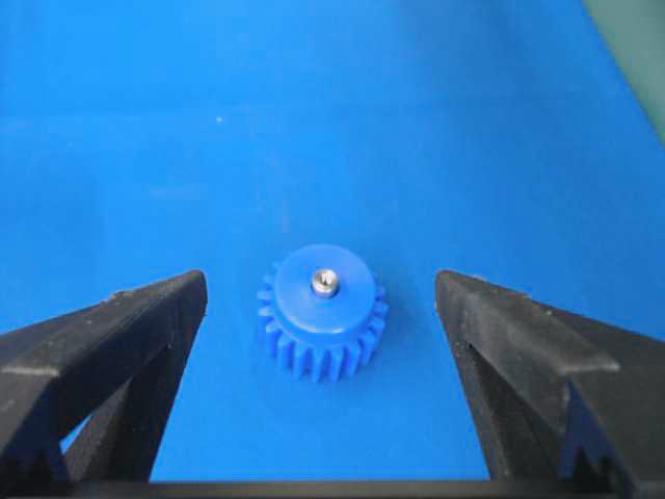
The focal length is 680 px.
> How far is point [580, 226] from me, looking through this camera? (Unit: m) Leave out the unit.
0.404
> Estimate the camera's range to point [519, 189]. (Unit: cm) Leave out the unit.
41.4
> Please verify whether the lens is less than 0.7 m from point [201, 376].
Yes.
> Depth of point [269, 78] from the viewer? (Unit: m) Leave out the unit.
0.448
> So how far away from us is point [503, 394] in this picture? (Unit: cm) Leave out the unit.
12.7
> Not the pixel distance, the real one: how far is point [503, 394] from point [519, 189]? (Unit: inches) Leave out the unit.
12.1
